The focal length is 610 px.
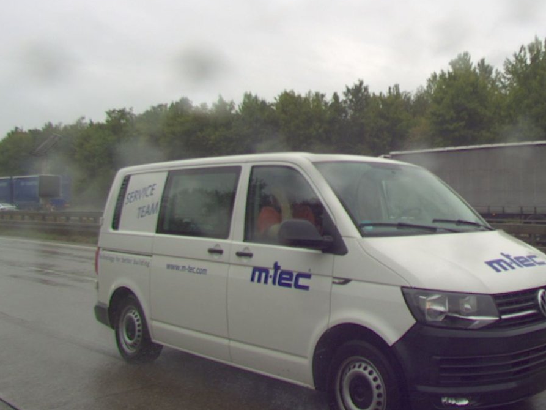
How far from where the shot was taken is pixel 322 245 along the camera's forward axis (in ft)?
15.4

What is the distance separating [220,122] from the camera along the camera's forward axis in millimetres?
64560

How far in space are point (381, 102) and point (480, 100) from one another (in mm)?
8918

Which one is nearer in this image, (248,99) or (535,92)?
(535,92)

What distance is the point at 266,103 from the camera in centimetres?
6532

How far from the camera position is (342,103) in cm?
5386

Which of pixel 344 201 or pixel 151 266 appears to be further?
pixel 344 201

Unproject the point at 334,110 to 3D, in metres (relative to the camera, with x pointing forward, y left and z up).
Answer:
(53.27, -5.49, 8.04)

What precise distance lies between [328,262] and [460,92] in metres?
40.6

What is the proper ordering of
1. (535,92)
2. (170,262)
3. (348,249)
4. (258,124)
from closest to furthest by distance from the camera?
(348,249) → (170,262) → (535,92) → (258,124)

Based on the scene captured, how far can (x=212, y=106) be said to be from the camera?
66.4 metres

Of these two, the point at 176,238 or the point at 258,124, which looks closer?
the point at 176,238

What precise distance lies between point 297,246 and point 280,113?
5578cm

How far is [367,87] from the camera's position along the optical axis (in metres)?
52.4

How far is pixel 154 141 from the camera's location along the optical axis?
76595mm

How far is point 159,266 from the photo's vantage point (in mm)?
5500

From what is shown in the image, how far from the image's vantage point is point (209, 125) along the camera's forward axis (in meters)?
66.3

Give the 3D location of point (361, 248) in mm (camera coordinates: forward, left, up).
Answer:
(4814, -707, -332)

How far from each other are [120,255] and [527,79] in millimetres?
37966

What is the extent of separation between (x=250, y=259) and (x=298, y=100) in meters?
52.1

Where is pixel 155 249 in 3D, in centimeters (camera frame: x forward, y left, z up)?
(566, 100, -38)

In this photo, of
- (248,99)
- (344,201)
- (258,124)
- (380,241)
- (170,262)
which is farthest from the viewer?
(248,99)

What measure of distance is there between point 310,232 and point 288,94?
58.8 m
